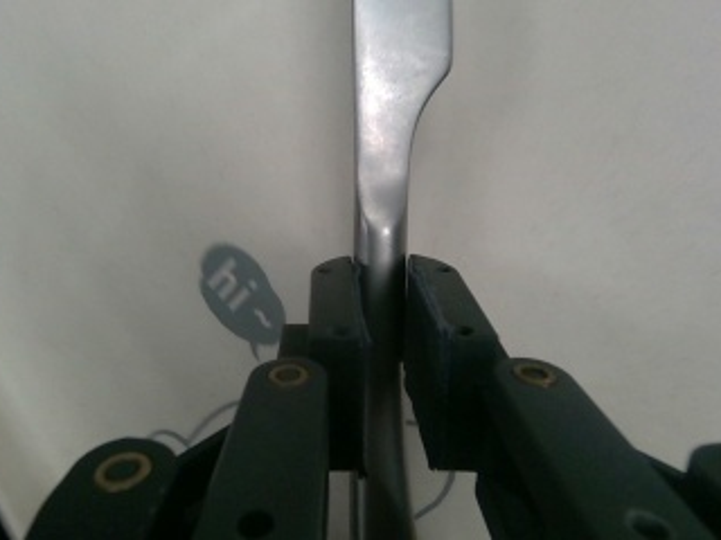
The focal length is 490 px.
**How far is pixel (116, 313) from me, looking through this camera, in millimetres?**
Somewhere near 138 millimetres.

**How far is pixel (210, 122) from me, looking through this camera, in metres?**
The camera is 0.139 metres from pixel (210, 122).

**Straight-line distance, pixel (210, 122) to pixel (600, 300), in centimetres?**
Roughly 11.5 centimetres.

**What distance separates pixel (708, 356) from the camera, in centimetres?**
Its depth is about 12.1 centimetres.

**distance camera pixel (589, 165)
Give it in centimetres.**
It's roughly 12.7 centimetres from the lens.

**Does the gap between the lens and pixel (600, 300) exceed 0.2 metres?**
No.

